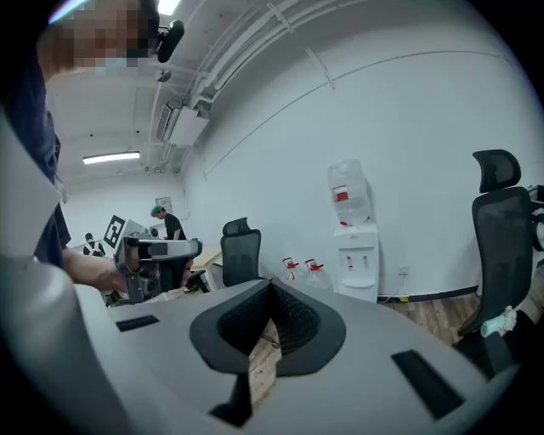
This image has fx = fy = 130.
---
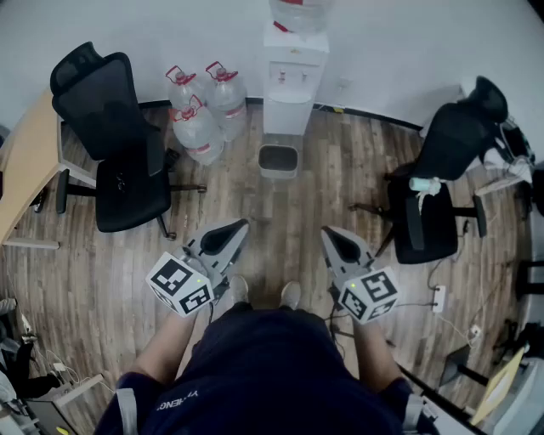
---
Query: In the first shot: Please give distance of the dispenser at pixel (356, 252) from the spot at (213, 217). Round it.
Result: about 2.6 m
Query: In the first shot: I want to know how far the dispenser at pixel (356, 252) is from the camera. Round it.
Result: about 0.8 m
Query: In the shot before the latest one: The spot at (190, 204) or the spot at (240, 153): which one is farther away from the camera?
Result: the spot at (190, 204)
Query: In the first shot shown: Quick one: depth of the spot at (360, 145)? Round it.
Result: about 0.9 m
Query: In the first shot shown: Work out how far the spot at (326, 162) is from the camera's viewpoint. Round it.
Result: about 1.1 m
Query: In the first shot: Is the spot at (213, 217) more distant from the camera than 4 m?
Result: no
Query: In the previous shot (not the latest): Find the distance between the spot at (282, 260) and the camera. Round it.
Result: about 1.6 m
